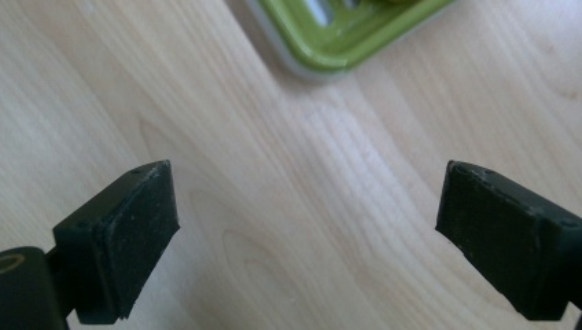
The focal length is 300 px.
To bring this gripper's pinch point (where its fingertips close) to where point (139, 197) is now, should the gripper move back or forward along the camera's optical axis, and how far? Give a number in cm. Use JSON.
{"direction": "back", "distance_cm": 4.1}

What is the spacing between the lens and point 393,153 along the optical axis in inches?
6.93

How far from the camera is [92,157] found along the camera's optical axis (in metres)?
0.159

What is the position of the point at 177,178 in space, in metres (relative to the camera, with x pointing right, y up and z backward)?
(-0.063, -0.007, -0.166)

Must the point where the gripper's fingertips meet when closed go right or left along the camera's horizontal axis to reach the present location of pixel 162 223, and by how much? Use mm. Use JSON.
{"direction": "left", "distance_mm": 45}

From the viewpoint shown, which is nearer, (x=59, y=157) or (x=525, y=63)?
(x=59, y=157)

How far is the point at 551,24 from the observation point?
0.177 m

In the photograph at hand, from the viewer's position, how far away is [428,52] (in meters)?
0.173

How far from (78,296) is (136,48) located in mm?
135

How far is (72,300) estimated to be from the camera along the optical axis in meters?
0.060

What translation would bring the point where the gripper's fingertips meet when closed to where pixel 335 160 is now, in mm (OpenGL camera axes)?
(17, 9, -61)

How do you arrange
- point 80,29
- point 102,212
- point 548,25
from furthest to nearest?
point 548,25 > point 80,29 > point 102,212

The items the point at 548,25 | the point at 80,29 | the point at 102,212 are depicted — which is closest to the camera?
the point at 102,212

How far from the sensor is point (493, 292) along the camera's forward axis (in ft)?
0.609

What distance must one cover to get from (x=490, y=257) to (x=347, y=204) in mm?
103

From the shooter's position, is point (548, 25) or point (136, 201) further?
point (548, 25)

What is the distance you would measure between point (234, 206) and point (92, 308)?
0.356 feet

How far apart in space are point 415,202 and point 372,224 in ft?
0.095

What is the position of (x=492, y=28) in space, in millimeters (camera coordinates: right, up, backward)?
(119, 81, -175)

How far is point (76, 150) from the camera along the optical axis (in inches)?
6.23

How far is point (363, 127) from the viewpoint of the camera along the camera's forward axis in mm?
173

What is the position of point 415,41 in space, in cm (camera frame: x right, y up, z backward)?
(7.2, 7.1, -17.1)

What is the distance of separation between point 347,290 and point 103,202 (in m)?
0.153

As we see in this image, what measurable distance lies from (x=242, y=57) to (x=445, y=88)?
0.119 metres

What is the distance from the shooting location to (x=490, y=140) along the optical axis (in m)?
0.180

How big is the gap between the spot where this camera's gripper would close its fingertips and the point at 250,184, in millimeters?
65

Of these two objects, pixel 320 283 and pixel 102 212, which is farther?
pixel 320 283
